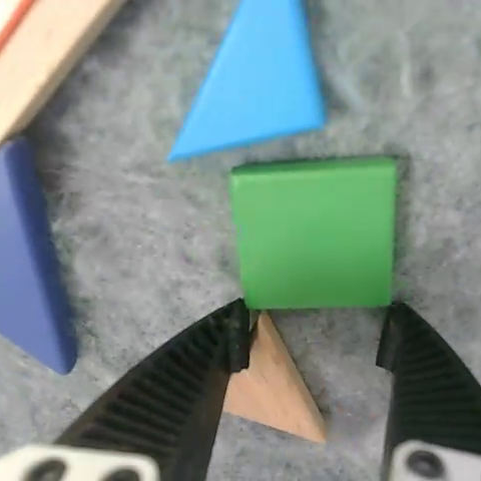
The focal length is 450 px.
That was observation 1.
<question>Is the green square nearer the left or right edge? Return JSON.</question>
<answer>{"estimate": "right"}</answer>
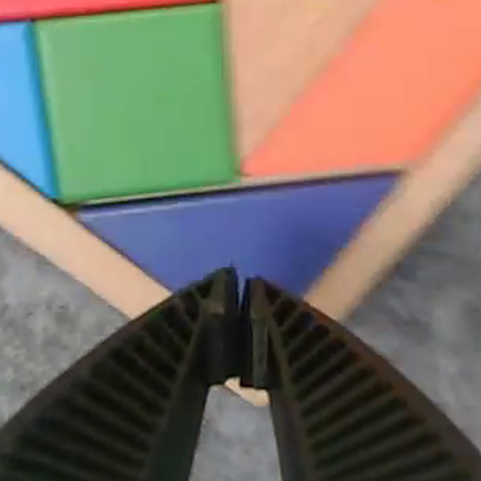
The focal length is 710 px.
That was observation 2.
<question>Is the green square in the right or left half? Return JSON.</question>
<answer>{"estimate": "left"}</answer>
